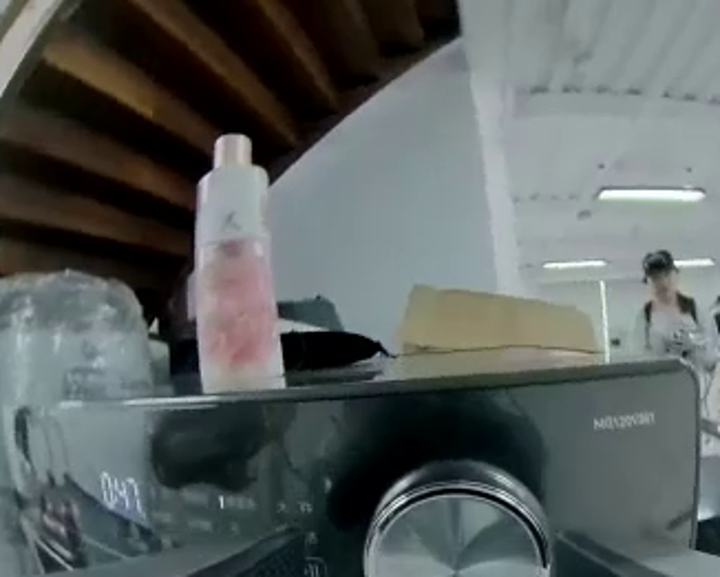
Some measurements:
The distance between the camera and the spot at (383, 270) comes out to 1.6 metres.
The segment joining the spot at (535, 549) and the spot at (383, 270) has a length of 1.5 metres.
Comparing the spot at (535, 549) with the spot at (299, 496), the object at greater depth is the spot at (299, 496).
